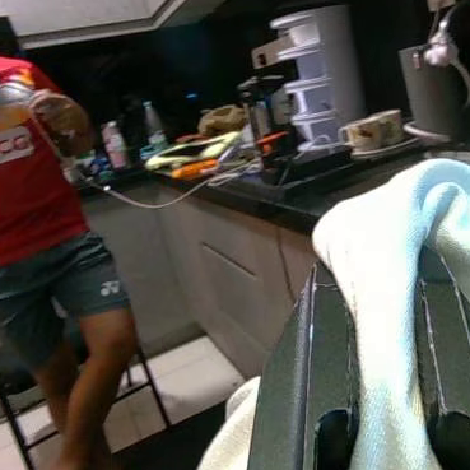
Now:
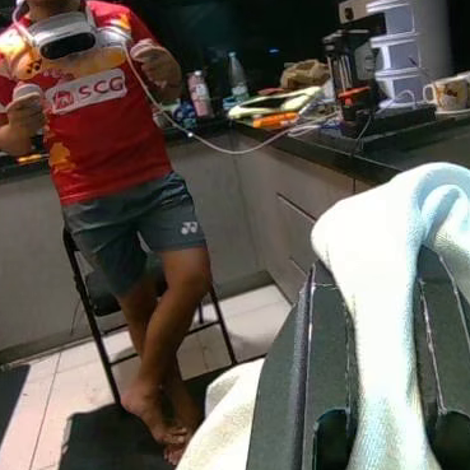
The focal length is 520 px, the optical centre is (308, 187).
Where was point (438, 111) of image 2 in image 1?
[355, 152]
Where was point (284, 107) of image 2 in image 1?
[204, 155]
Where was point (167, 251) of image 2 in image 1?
[87, 315]
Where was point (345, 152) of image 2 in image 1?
[267, 200]
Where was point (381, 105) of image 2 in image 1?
[300, 148]
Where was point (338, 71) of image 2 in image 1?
[255, 117]
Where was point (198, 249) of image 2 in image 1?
[121, 309]
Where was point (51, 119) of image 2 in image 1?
out of view
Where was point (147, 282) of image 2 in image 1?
[65, 350]
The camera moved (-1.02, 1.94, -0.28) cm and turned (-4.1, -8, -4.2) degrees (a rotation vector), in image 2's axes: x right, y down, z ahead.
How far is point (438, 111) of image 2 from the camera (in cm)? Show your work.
Same point in image 1: (355, 152)
Lens distortion: small
Without the rotation = (355, 152) rotated by (4.1, 8, 4.2) degrees = (434, 119)
Disparity in y = 119 − 111 = 8 px, too small to triangulate
Depth by eye ≈ 118.3 cm
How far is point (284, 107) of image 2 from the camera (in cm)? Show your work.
Same point in image 1: (204, 155)
Lens distortion: small
Without the rotation = (204, 155) rotated by (4.1, 8, 4.2) degrees = (281, 113)
Disparity in y = 113 − 107 = 6 px, too small to triangulate
Depth by eye ≈ 167.9 cm
